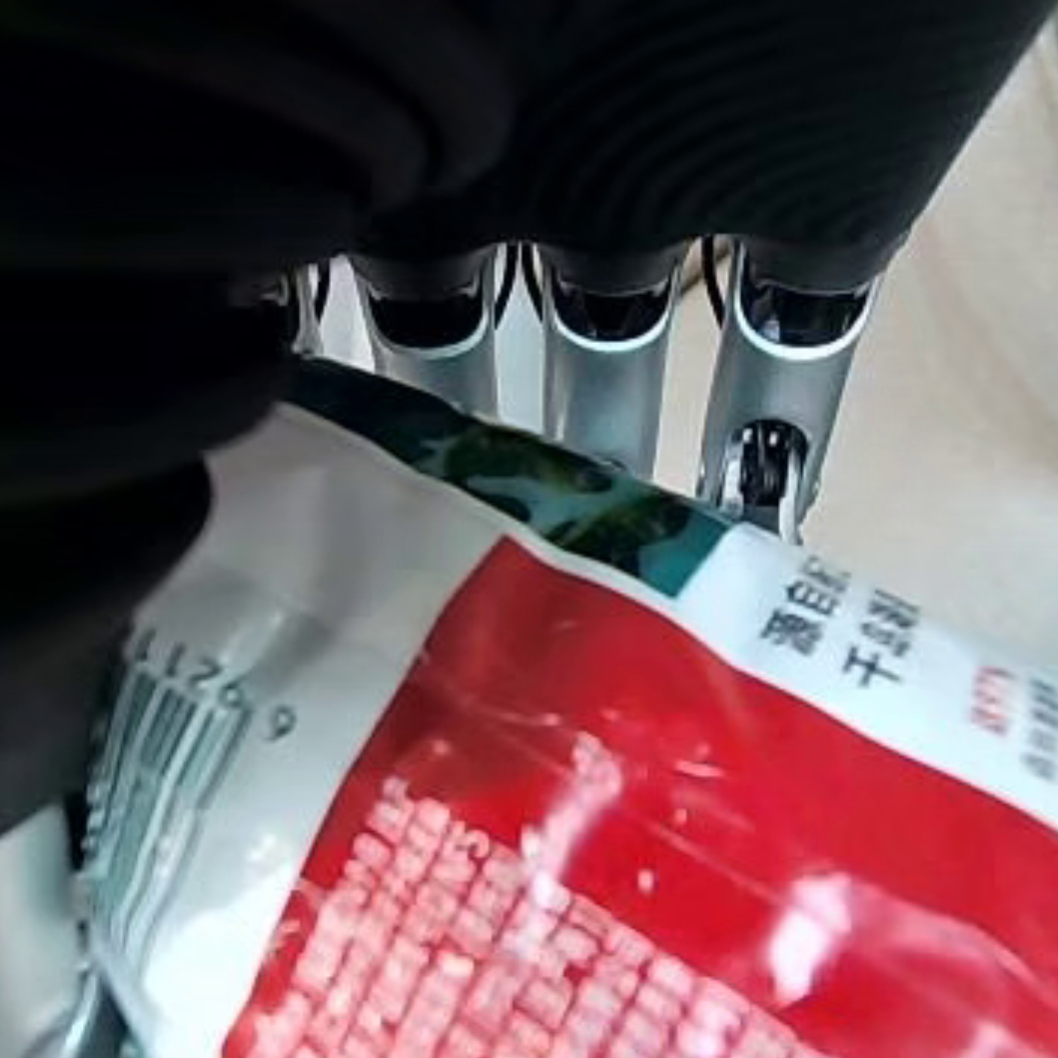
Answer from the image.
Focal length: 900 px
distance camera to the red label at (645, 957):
66 mm
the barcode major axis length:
22 mm
